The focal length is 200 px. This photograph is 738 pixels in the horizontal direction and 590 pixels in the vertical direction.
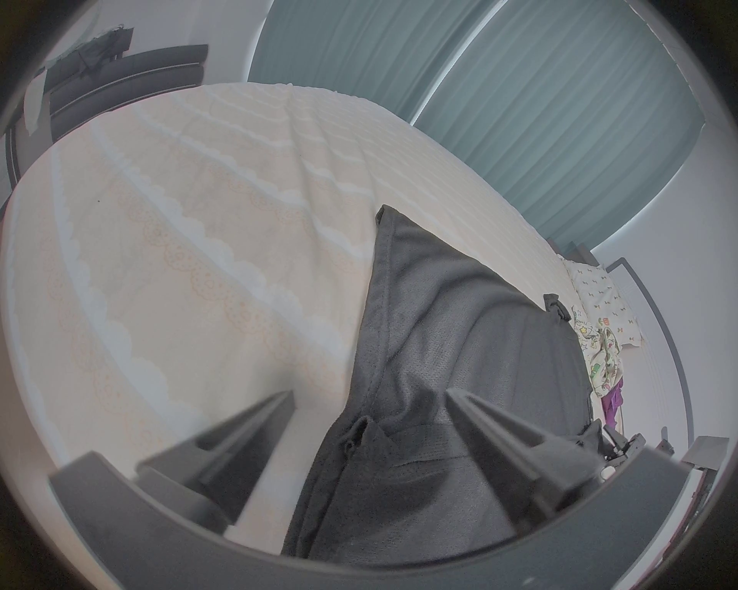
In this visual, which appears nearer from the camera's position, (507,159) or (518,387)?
(518,387)

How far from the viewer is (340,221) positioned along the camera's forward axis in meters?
0.171

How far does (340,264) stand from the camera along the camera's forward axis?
14.5 centimetres

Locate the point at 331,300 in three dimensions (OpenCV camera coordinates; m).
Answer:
(-0.023, 0.004, 0.125)

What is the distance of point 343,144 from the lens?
274mm

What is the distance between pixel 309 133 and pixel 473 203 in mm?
417

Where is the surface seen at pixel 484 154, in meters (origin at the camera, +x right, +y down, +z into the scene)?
(0.810, -0.982, 1.090)

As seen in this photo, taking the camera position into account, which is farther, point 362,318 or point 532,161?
point 532,161

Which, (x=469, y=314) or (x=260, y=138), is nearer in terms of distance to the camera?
(x=469, y=314)

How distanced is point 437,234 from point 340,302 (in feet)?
0.595

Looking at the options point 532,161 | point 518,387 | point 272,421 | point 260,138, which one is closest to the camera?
point 272,421

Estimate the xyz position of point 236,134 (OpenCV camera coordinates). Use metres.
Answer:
(-0.166, -0.202, 0.179)

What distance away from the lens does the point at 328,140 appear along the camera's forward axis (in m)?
0.261

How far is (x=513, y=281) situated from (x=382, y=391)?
1.069 feet

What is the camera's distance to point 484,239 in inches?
13.22

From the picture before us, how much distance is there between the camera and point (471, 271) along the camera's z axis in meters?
0.216

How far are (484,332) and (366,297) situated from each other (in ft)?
0.403

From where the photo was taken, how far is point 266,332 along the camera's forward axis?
9.7 centimetres

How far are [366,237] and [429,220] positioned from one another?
0.130m

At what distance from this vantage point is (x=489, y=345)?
6.51 inches

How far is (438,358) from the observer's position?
0.127 m

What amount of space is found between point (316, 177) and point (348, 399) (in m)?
0.208

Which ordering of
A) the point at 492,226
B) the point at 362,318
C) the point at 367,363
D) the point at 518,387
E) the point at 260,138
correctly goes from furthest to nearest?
the point at 492,226 → the point at 260,138 → the point at 518,387 → the point at 362,318 → the point at 367,363
